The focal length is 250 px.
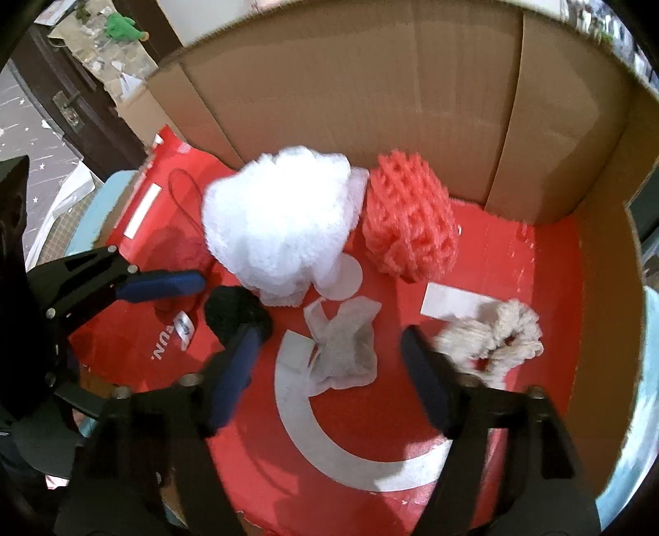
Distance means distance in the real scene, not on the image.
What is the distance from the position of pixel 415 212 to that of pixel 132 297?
0.162m

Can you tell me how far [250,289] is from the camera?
14.3 centimetres

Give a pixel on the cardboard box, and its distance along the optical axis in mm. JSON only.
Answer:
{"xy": [412, 83], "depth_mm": 99}

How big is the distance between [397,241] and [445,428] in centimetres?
7.8

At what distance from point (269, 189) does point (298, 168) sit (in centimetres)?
1.8

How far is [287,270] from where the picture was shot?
0.121m

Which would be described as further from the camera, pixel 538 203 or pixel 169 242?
pixel 169 242

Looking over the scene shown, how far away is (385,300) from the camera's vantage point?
148mm

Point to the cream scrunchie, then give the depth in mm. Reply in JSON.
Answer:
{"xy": [494, 338], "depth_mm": 102}

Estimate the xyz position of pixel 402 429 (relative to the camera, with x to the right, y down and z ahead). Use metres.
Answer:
(0.041, 0.090, 0.112)

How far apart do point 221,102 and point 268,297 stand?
151 millimetres

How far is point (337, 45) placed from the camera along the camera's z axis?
93 millimetres

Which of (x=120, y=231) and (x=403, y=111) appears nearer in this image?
(x=403, y=111)

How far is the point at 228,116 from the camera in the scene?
16.9 cm

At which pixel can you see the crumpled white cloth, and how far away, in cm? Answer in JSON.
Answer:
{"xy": [344, 342], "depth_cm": 12.4}

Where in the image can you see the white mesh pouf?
(280, 231)

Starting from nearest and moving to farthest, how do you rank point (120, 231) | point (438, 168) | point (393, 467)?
point (393, 467), point (438, 168), point (120, 231)

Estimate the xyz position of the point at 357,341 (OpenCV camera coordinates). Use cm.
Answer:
(1.5, 4.0, 12.5)

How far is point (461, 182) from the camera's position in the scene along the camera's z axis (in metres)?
0.144

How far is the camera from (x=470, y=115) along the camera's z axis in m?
0.100

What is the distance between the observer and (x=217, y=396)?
0.229 feet

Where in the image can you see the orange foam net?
[412, 223]
